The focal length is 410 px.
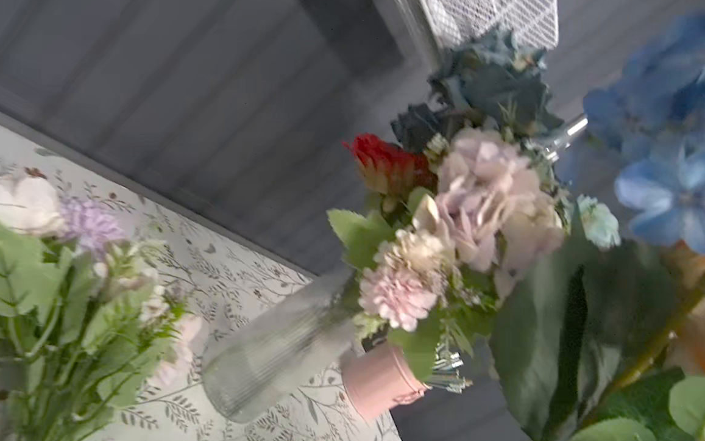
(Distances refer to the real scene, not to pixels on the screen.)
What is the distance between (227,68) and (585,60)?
1.752 ft

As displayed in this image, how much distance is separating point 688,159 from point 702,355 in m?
0.114

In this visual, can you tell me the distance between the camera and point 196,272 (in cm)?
47.6

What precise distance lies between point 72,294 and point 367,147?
0.229m

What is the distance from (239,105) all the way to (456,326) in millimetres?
370

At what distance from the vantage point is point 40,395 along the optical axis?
0.217 metres

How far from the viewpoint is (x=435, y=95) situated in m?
0.399

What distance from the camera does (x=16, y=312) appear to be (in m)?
0.217

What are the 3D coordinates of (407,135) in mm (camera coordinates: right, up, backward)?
(48, 71, -391)

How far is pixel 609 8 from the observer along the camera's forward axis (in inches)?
24.24

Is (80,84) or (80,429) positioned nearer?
(80,429)

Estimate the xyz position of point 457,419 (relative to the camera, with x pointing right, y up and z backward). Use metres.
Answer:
(0.189, -0.341, -0.734)

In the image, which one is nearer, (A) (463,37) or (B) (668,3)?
(A) (463,37)

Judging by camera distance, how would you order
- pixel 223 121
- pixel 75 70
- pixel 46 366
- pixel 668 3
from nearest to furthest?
pixel 46 366
pixel 75 70
pixel 223 121
pixel 668 3

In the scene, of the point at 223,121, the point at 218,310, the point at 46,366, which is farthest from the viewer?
the point at 223,121

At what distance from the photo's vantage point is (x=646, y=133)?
0.196 meters

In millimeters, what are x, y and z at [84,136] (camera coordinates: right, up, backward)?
(-299, 87, -441)

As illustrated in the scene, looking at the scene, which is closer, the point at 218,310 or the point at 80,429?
the point at 80,429

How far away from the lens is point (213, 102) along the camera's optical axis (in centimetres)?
47.9

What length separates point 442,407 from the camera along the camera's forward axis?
0.751 m

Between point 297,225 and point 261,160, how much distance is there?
164 millimetres

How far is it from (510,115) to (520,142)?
0.026 metres

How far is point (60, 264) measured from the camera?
23.9 centimetres
